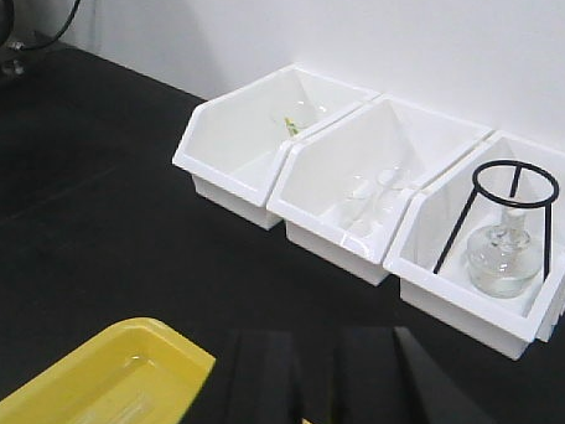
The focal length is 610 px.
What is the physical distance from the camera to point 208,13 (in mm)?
946

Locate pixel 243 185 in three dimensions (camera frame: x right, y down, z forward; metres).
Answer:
(-0.044, -0.031, 0.712)

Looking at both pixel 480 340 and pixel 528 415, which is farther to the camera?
pixel 480 340

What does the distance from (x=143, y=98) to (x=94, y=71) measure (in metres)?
0.157

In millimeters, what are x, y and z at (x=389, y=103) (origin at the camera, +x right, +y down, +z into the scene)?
(138, -140, 784)

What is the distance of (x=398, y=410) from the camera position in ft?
0.327

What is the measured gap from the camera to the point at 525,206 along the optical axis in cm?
56.0

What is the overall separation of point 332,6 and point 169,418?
53.5cm

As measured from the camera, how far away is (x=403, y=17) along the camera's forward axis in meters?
0.730

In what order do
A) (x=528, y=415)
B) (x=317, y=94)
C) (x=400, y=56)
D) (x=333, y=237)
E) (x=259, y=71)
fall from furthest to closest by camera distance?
(x=259, y=71), (x=317, y=94), (x=400, y=56), (x=333, y=237), (x=528, y=415)

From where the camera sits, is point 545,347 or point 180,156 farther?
point 180,156

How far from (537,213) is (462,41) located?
23.0cm

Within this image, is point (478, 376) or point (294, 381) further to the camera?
point (478, 376)

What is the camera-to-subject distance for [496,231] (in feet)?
2.042

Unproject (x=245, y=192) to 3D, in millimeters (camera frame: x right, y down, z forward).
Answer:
(-41, -22, 707)

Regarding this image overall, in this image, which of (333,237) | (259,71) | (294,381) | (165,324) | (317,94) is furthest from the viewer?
(259,71)

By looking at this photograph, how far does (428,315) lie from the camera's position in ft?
2.042

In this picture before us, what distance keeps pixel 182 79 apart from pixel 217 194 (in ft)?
1.191

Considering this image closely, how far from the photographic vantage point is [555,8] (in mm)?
611

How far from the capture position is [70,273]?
68.9 cm

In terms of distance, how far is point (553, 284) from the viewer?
523 millimetres

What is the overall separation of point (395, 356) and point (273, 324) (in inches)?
20.25

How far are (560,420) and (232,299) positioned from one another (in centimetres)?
33.0
